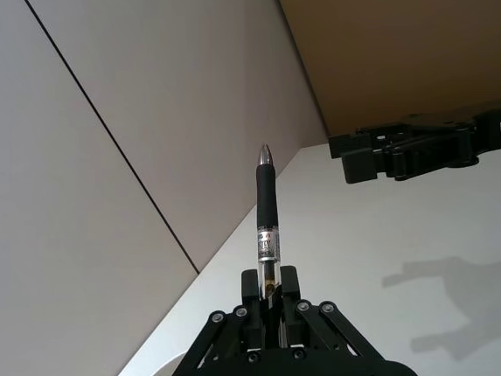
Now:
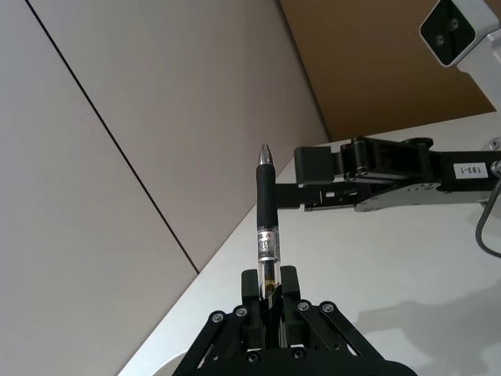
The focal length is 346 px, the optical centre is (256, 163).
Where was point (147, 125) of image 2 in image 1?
[147, 125]
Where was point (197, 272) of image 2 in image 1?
[197, 272]
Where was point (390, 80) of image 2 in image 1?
[389, 80]
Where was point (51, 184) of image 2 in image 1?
[51, 184]
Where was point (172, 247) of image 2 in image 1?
[172, 248]
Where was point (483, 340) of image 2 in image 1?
[482, 340]
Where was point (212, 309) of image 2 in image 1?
[213, 308]
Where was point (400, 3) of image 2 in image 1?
[400, 2]
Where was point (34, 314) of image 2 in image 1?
[35, 315]
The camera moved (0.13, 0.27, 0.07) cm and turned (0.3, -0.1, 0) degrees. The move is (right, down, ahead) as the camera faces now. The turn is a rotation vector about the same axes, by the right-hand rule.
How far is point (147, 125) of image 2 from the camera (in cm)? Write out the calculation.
Same point in image 1: (147, 125)
Lens distortion: small
With the camera's turn undone = (147, 125) rotated by (-0.3, 0.1, 0) degrees = (148, 127)
Parallax in y = 127 − 125 = 2 px, too small to triangulate
Depth by eye ≈ 52.4 cm
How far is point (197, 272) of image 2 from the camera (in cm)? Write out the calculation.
Same point in image 1: (197, 272)
Lens distortion: small
With the camera's turn undone = (197, 272) rotated by (-0.3, 0.1, 0) degrees = (198, 274)
Parallax in y = 274 − 272 = 2 px, too small to triangulate
Depth by eye ≈ 56.7 cm
